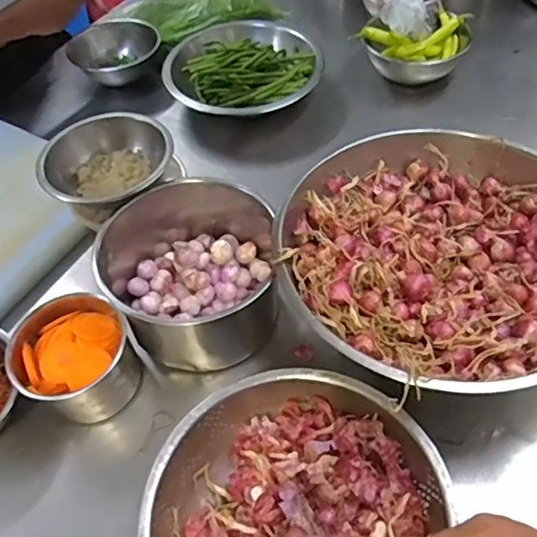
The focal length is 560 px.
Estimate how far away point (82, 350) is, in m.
0.564
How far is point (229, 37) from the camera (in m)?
0.880
